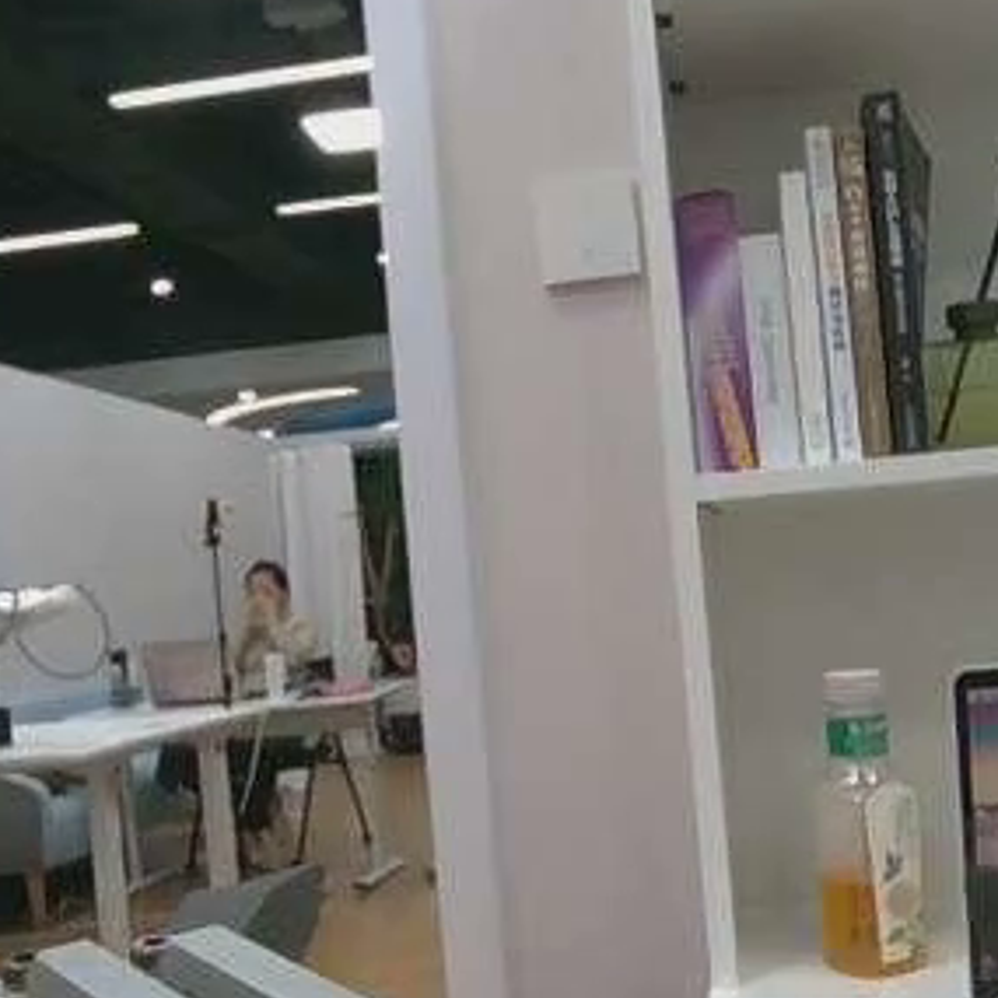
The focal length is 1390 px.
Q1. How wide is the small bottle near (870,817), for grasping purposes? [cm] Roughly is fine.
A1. 6 centimeters

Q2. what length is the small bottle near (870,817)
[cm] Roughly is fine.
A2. 20 centimeters

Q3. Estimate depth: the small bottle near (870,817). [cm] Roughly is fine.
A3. 91 centimeters

